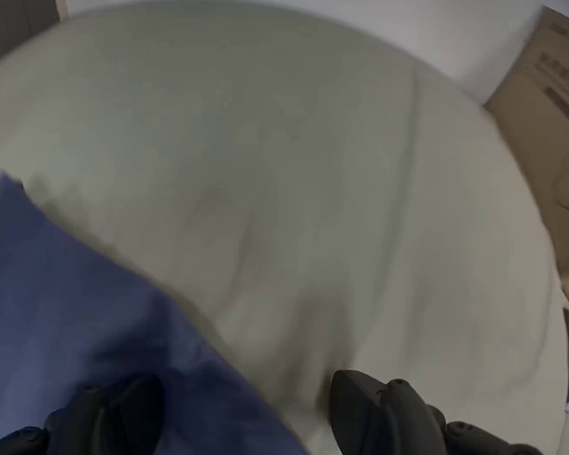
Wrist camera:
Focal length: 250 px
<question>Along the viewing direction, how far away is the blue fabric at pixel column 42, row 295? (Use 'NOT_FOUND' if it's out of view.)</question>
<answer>Approximately 2.9 inches.</answer>
